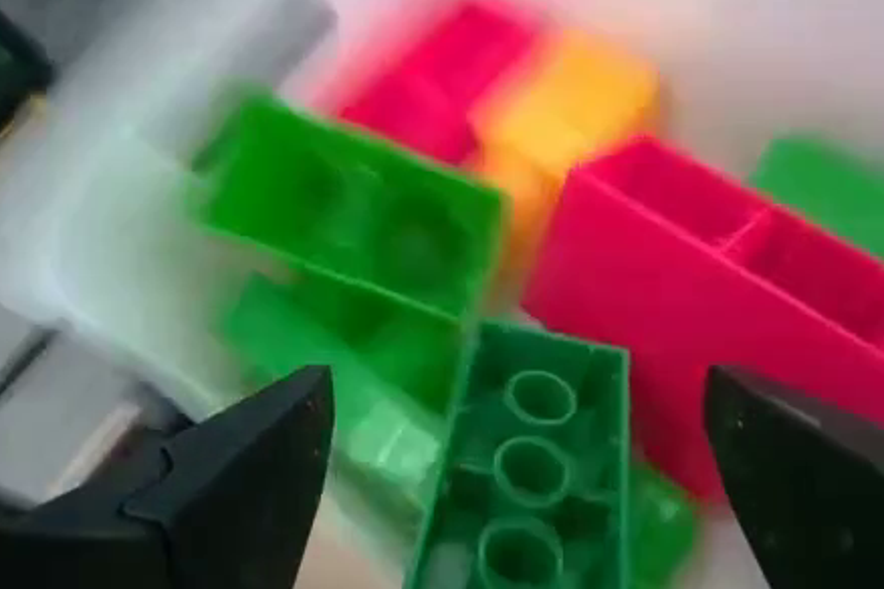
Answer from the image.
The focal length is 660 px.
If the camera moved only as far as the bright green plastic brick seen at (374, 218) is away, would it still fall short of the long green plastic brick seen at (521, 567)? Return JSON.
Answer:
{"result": "no"}
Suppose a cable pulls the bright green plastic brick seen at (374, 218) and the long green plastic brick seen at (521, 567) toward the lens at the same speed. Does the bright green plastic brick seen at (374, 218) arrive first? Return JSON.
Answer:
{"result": "no"}
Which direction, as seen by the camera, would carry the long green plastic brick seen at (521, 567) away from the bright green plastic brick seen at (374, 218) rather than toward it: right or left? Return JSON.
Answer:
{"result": "right"}
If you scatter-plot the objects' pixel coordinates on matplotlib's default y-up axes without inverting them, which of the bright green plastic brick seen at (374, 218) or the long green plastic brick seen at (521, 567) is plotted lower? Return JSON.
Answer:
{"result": "the bright green plastic brick"}
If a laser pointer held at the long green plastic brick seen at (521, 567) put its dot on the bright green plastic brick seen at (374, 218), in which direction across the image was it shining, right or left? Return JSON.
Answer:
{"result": "left"}
